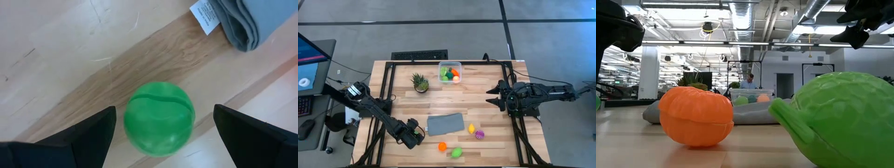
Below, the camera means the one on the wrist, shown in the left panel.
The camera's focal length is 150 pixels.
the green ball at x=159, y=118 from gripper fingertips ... 0.022 meters
